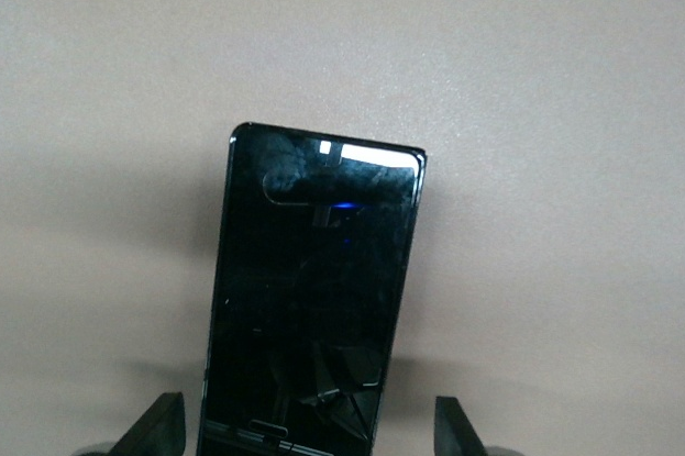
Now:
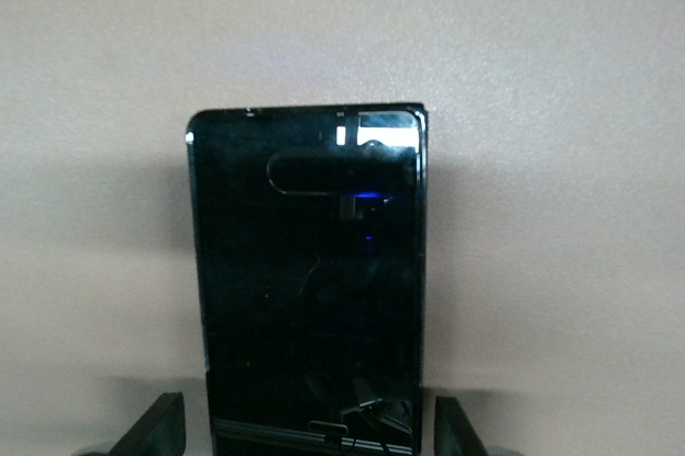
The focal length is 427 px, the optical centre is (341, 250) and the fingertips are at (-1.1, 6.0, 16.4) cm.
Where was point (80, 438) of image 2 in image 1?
[83, 420]
